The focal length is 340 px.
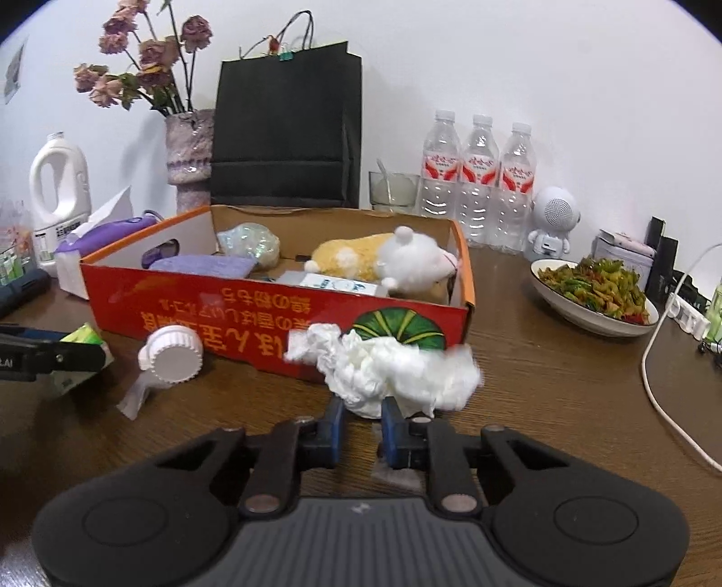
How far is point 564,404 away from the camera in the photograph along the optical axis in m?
0.210

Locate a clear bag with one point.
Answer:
(248, 241)

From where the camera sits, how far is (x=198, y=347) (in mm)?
210

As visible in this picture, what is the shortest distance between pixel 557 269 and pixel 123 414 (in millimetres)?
463

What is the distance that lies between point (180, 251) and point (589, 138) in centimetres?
67.1

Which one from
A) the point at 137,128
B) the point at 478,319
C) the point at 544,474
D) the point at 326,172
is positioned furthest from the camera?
the point at 137,128

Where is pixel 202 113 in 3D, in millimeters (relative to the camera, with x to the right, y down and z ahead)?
(-306, -406, 494)

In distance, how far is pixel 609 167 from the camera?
430mm

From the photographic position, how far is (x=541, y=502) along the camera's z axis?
0.051 metres

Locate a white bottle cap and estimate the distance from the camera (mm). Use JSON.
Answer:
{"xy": [173, 355], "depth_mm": 195}

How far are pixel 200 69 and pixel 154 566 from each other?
86.3cm

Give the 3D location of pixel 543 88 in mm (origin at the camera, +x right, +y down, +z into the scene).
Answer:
(311, -407, 405)

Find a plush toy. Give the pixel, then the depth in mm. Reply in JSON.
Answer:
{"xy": [387, 259], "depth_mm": 270}

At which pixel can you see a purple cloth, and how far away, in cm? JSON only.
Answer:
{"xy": [203, 264], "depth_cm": 28.4}

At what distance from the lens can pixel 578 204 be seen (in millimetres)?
487

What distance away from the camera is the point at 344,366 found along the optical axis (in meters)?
0.143

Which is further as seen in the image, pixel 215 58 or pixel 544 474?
pixel 215 58

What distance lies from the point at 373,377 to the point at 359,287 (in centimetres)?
12.4

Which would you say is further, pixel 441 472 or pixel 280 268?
pixel 280 268

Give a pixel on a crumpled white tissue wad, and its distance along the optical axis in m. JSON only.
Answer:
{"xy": [387, 368], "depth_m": 0.143}

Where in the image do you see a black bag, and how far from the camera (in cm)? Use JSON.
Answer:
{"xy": [286, 131], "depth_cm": 46.8}

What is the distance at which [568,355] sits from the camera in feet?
0.875

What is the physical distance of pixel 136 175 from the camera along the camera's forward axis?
715 mm
